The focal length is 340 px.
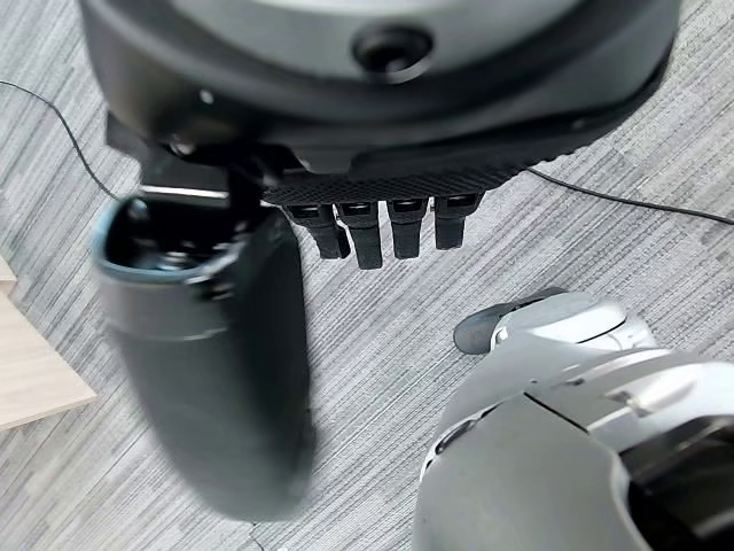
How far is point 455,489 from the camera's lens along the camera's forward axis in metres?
0.12

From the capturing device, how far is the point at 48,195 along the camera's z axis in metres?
0.76

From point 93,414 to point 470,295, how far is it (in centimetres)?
84.6

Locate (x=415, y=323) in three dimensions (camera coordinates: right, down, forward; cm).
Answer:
(8.6, 6.2, 59.3)

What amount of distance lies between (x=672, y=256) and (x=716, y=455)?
0.53m

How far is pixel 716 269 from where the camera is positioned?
478 mm

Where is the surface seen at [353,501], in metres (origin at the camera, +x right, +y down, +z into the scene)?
(-0.022, 0.405, 0.657)

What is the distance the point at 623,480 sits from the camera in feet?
0.30

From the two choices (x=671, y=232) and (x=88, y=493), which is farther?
(x=88, y=493)

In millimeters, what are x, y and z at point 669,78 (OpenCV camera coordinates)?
(431, -295, 486)

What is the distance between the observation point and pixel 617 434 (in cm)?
10.9

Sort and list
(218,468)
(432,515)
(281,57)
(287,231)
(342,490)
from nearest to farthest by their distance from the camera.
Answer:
(281,57)
(287,231)
(218,468)
(432,515)
(342,490)

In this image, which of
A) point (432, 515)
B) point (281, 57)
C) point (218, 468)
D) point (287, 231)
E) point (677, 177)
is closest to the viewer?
point (281, 57)

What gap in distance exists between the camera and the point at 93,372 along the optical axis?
0.76 m

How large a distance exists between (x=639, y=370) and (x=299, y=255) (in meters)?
0.14

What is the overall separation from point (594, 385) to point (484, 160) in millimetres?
120

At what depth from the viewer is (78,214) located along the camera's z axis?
2.426 feet

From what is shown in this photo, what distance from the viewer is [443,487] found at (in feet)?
0.43

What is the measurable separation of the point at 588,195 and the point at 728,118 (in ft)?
0.64

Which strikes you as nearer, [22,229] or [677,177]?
[677,177]

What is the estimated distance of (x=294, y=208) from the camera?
97mm

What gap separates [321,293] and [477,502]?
0.54 meters

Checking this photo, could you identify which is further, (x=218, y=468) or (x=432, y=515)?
(x=432, y=515)
